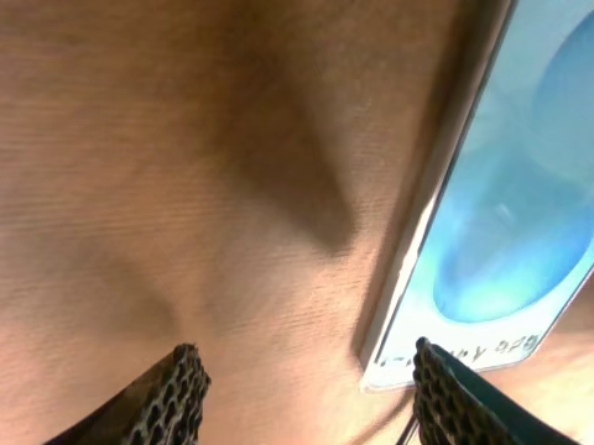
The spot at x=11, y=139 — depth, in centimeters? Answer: about 6.8cm
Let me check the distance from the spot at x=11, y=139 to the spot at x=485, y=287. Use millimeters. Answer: about 122mm
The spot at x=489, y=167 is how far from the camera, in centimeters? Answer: about 9.6cm
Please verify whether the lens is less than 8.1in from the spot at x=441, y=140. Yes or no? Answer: yes
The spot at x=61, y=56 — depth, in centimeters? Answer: about 6.3cm
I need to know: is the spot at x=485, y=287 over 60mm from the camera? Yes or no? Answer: yes
